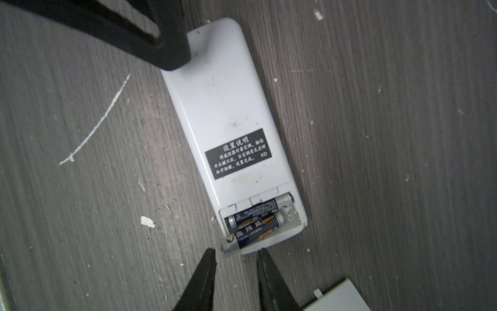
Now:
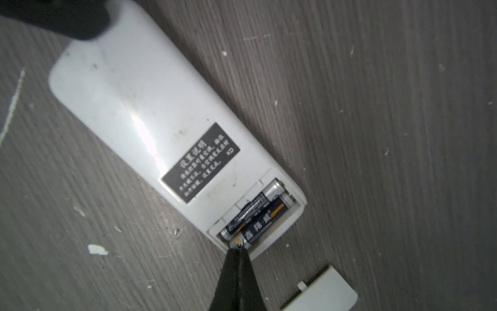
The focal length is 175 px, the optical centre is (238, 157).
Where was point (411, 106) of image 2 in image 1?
[431, 140]
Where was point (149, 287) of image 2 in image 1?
[181, 264]
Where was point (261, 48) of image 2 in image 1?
[304, 79]
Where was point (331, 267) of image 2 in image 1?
[347, 279]
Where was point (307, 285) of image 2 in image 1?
[323, 294]
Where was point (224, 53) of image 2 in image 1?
[275, 79]
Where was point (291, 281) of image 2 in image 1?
[308, 286]
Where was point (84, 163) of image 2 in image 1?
[154, 148]
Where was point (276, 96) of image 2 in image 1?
[312, 117]
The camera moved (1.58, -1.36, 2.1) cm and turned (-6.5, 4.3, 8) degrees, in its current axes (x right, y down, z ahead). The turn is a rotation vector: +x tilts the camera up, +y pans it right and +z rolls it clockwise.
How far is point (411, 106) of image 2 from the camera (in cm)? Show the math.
In image 1: (431, 140)
Lens distortion: small
Without the rotation = (431, 140) rotated by (6.5, -4.3, -8) degrees = (403, 97)
Parallax in y = 97 - 106 = -9 px, too small to triangulate
Depth by eye ≈ 10.5 cm
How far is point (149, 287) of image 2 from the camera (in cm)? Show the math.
In image 1: (181, 264)
Lens distortion: small, but non-square pixels can throw off triangulation
Depth by eye ≈ 11.3 cm
